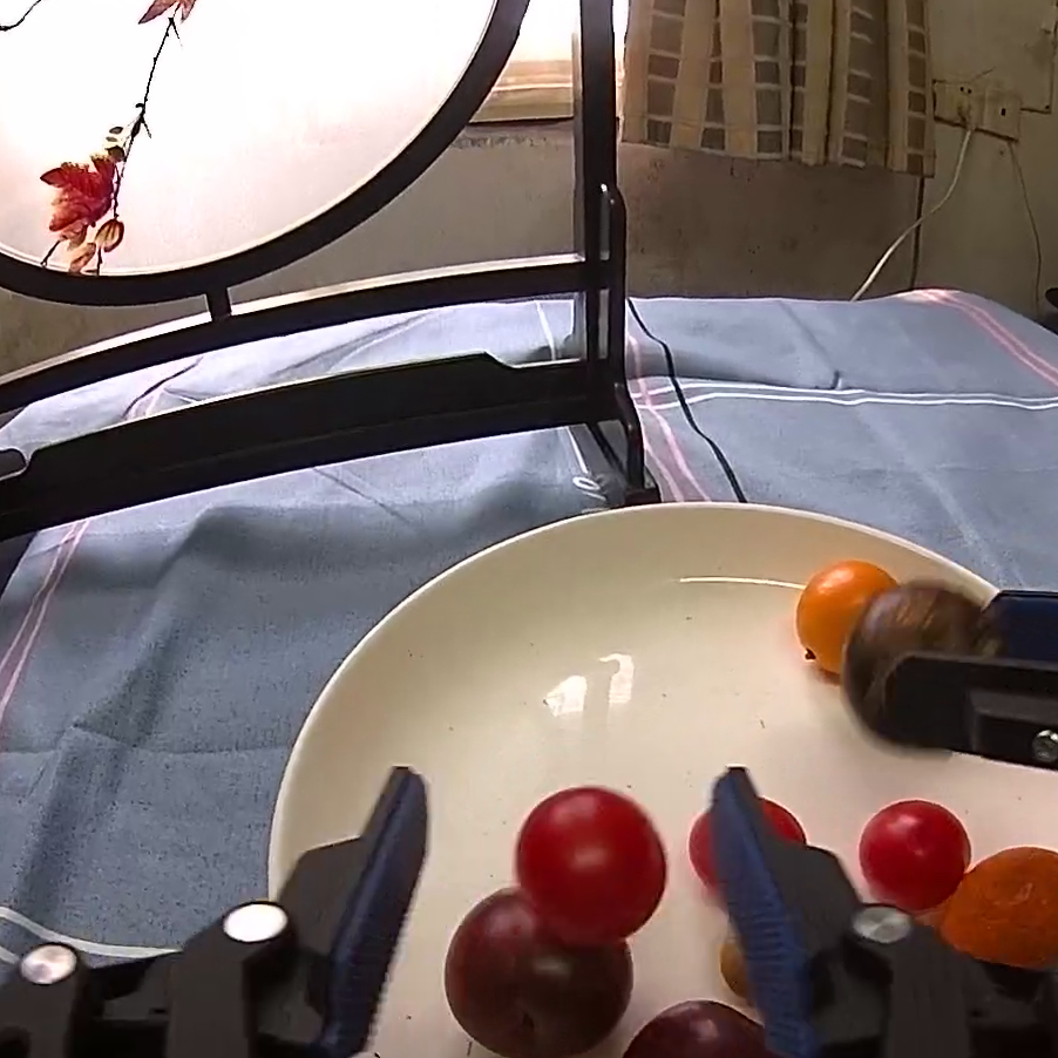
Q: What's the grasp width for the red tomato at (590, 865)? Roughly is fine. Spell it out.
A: twenty-six millimetres
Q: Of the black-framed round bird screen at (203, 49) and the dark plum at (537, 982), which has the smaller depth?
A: the dark plum
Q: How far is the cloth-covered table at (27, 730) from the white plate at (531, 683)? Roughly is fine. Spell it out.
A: two hundred seven millimetres
